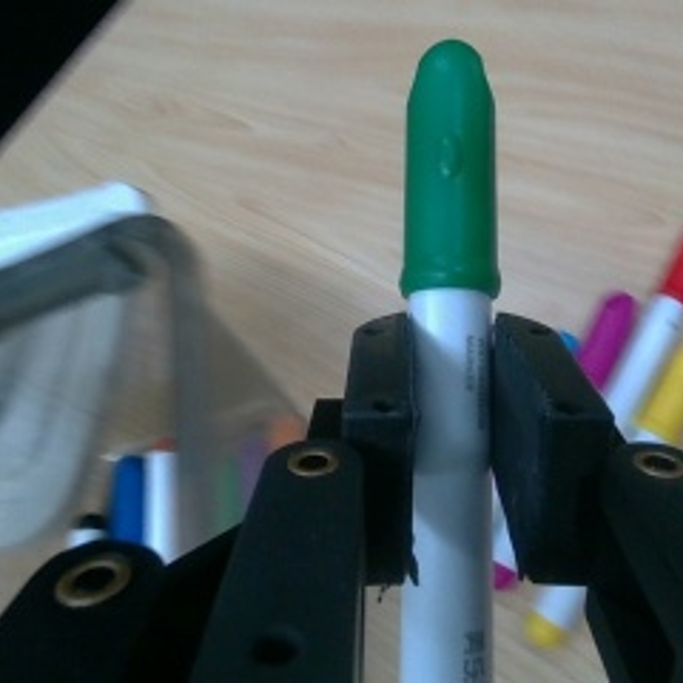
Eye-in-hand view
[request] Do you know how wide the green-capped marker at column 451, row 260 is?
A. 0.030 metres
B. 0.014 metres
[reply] B. 0.014 metres
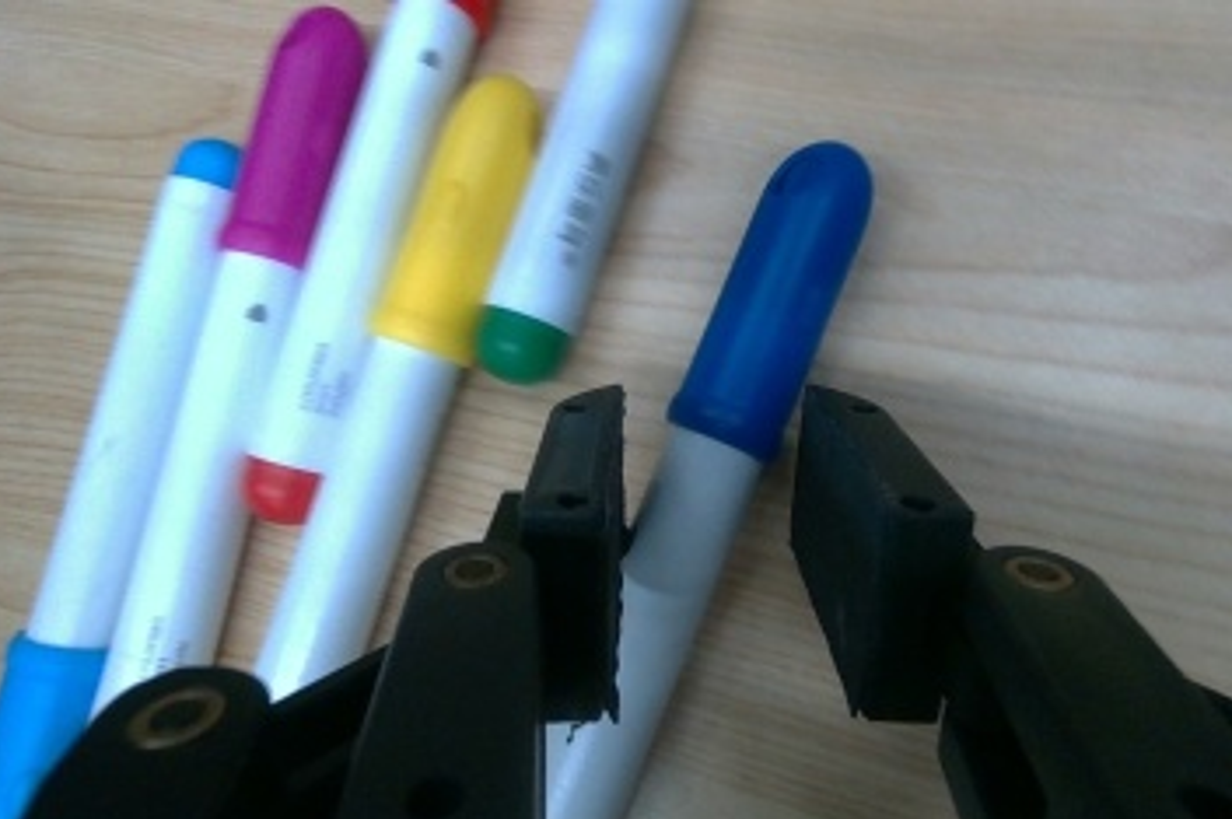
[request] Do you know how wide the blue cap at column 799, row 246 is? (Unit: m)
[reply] 0.015 metres.
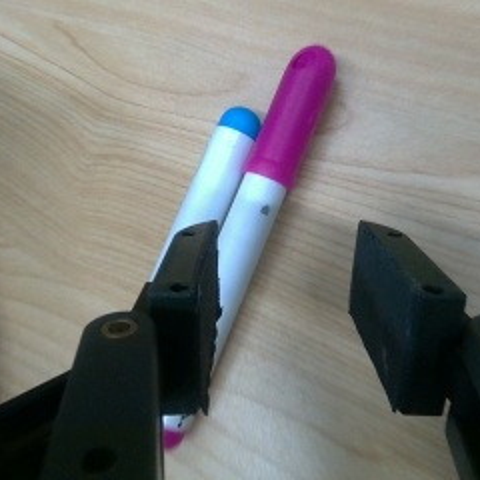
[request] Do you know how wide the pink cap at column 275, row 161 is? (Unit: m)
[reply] 0.014 metres.
